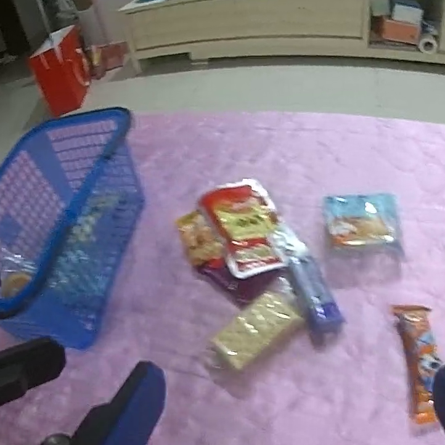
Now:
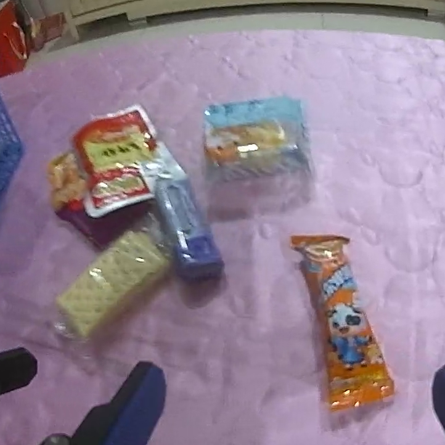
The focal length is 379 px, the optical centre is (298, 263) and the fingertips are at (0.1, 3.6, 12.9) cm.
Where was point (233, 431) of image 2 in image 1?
[350, 438]
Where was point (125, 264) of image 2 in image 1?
[270, 318]
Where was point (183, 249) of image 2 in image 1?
[318, 311]
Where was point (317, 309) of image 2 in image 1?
[409, 356]
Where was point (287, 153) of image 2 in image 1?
[389, 243]
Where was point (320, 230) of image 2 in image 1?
[410, 301]
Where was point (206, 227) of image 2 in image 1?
[330, 294]
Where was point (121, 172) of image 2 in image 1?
[255, 242]
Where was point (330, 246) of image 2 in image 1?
[419, 314]
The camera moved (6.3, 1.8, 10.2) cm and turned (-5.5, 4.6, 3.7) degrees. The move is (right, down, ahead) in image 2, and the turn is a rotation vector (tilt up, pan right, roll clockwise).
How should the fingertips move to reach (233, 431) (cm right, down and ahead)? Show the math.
Match in image 1: (350, 438)
Lens distortion: too large to triangulate
Depth by eye ≈ 19.2 cm
Right of the camera ≈ -3.5 cm
Down from the camera ≈ 9.2 cm
From the fingertips = (right, down, depth) − fingertips = (-3.5, 9.2, 19.2) − (0.1, 3.6, 12.9) = (-3.6, 5.6, 6.3) cm
Between the fingers? no
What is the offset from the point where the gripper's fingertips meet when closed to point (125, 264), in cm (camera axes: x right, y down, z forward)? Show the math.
Match in image 1: (270, 318)
Lens distortion: too large to triangulate
Depth by eye ≈ 23.1 cm
Right of the camera ≈ -11.4 cm
Down from the camera ≈ 0.1 cm
From the fingertips = (right, down, depth) − fingertips = (-11.4, 0.1, 23.1) − (0.1, 3.6, 12.9) = (-11.5, -3.5, 10.2) cm
Between the fingers? no
